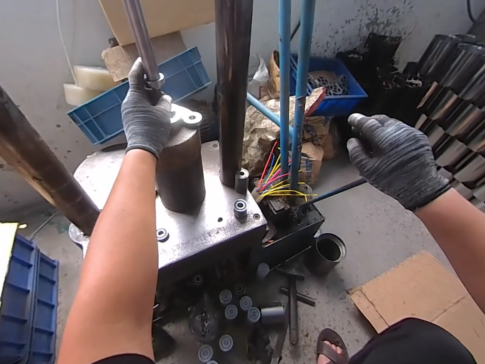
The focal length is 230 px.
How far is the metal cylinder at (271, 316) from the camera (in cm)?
85.0
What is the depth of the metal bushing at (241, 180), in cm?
69.0
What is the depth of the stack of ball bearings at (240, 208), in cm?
64.7
